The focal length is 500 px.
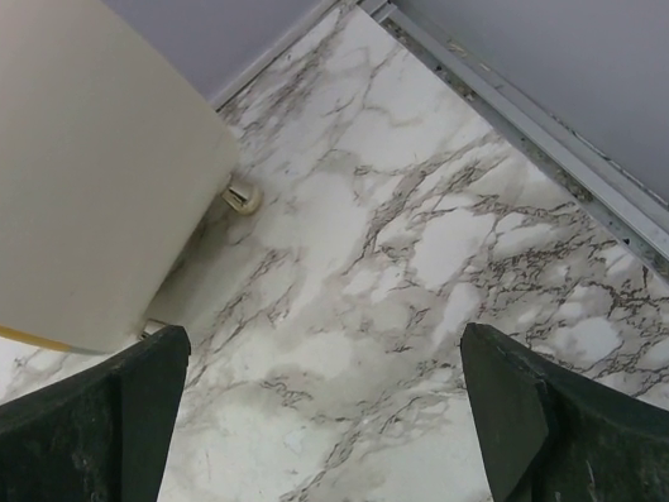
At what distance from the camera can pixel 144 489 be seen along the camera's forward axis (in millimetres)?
114

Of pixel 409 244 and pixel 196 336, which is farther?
pixel 196 336

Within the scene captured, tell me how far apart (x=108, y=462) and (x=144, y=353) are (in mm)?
28

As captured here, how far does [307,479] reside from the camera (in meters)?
0.283

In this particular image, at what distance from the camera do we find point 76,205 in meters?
0.264

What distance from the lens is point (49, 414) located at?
8.3cm

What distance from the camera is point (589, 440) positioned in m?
0.073

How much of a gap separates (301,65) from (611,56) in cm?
27.6

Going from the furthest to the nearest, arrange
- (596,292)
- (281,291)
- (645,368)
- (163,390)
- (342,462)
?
(281,291), (342,462), (596,292), (645,368), (163,390)

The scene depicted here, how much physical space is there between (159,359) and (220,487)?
0.730 ft

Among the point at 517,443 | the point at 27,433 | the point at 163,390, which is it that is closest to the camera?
the point at 27,433

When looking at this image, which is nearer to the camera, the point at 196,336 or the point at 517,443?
the point at 517,443

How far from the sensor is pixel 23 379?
0.462 m

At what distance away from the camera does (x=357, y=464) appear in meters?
0.273

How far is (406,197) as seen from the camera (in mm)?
332

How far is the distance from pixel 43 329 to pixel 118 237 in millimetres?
63

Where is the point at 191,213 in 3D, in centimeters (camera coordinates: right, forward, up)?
(-9.6, 33.8, 2.5)

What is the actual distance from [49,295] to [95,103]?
0.103 metres

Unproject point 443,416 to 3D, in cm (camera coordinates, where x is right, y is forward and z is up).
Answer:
(5.8, 26.1, -8.8)

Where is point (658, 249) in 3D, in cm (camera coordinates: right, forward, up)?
(16.5, 24.8, 0.1)

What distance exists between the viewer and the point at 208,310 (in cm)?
38.0

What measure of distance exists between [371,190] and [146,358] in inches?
9.96

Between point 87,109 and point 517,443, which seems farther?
point 87,109
